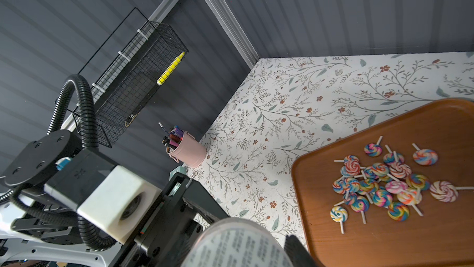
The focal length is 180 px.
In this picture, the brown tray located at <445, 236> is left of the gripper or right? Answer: right
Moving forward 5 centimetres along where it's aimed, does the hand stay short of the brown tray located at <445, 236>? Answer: Yes
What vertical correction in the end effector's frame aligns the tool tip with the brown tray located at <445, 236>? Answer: Down 11.6 centimetres
